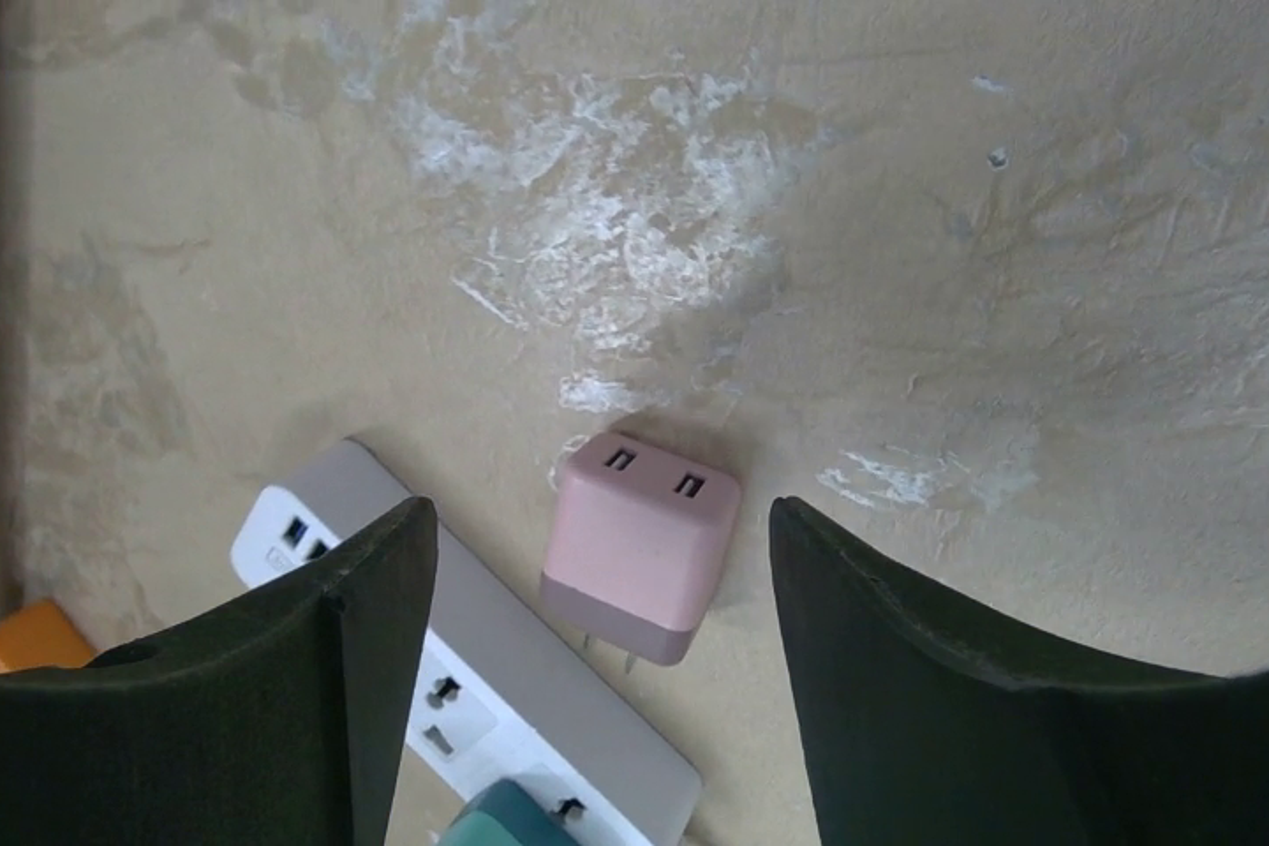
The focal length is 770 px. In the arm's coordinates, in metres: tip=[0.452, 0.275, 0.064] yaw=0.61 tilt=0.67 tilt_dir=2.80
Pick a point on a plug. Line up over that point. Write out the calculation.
Plug: pixel (645, 506)
Spot straight below the gripper: (687, 432)
Error right in the image ≈ -0.001 m
Error up in the image ≈ -0.009 m
Image right, in the arm's axes = (cos(yaw), sin(yaw)) = (cos(0.61), sin(0.61)) = (0.820, 0.573)
Image up, in the arm's axes = (-sin(yaw), cos(yaw)) = (-0.573, 0.820)
Move = error right × image right + error up × image up = -0.001 × (0.820, 0.573) + (-0.009) × (-0.573, 0.820) = (0.004, -0.008) m
Target = tip + move = (0.452, 0.275) + (0.004, -0.008) = (0.456, 0.267) m
Length of the move = √(0.004² + (-0.008)²) = 0.009 m
Lined up already (within 0.02 m)? 0.009 < 0.02, so yes
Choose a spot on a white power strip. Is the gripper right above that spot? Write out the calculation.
White power strip: pixel (522, 718)
Spot straight below the gripper: (687, 432)
Error right in the image ≈ -0.036 m
Error up in the image ≈ -0.081 m
Image right, in the arm's axes = (cos(yaw), sin(yaw)) = (cos(0.61), sin(0.61)) = (0.820, 0.573)
Image up, in the arm's axes = (-sin(yaw), cos(yaw)) = (-0.573, 0.820)
Move = error right × image right + error up × image up = -0.036 × (0.820, 0.573) + (-0.081) × (-0.573, 0.820) = (0.017, -0.087) m
Target = tip + move = (0.452, 0.275) + (0.017, -0.087) = (0.469, 0.188) m
Length of the move = √(0.017² + (-0.087)²) = 0.089 m
Lined up (within 0.02 m)? 0.089 ≥ 0.02, so no
